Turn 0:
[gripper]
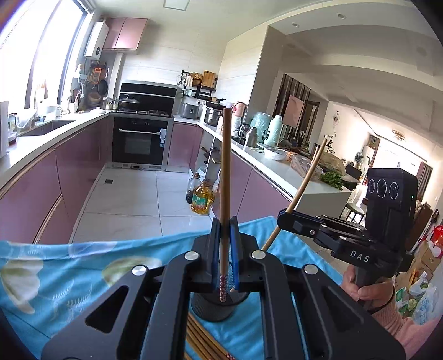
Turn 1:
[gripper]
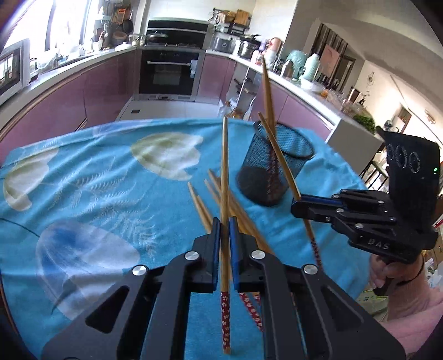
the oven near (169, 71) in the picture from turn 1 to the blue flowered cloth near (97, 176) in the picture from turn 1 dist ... 2.16 m.
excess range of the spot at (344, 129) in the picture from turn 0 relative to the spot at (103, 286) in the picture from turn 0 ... 3.57 m.
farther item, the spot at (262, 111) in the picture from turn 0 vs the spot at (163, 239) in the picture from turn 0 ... The spot at (262, 111) in the picture from turn 0.
